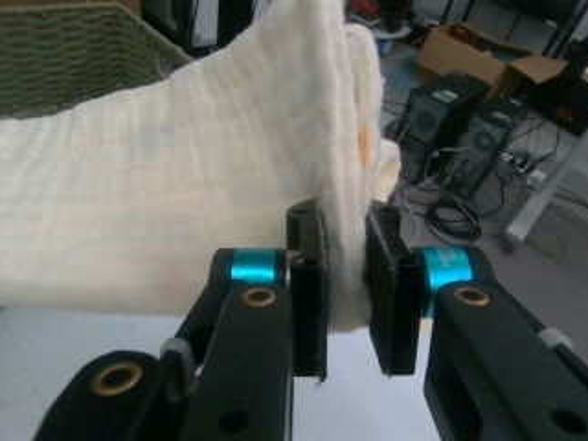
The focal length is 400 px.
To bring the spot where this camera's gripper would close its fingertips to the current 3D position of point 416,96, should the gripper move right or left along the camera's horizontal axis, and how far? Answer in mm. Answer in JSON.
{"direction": "right", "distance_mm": 448}

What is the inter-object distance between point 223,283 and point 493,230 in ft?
5.48

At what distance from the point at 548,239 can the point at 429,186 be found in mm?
508

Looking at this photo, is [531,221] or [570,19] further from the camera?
[570,19]

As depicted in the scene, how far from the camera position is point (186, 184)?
0.18m

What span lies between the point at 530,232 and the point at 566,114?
1.24 metres

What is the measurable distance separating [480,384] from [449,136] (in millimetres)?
1665

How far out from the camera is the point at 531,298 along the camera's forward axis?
52.29 inches

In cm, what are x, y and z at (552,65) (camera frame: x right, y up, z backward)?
(148.0, 89.1, -225.2)

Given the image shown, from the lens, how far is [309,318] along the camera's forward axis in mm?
81

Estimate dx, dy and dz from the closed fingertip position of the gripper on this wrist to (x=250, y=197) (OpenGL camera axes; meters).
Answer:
(-0.029, 0.016, -0.058)

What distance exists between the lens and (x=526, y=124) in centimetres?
230.4

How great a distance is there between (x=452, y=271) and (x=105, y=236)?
0.14 m

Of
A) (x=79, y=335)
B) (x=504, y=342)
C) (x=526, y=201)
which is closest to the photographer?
(x=504, y=342)

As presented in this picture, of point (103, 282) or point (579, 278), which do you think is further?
point (579, 278)

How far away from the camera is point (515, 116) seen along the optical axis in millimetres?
1511

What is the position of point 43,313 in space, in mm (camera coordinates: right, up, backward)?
(-191, -71, -304)

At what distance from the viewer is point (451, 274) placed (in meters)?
0.08

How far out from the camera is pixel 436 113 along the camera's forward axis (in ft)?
4.79

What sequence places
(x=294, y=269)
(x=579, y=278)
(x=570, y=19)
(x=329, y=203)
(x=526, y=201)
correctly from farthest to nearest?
(x=570, y=19), (x=526, y=201), (x=579, y=278), (x=329, y=203), (x=294, y=269)

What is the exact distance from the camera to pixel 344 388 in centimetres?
30.2

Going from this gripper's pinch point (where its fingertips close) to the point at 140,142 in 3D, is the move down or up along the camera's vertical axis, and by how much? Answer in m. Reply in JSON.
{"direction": "up", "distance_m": 0.044}

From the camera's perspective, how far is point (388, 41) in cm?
269.2

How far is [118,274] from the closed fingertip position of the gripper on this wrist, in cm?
9.8

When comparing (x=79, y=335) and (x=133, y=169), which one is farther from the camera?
(x=79, y=335)

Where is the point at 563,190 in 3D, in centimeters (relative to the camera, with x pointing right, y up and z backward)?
(127.7, 14.4, -186.7)

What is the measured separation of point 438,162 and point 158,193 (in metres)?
1.59
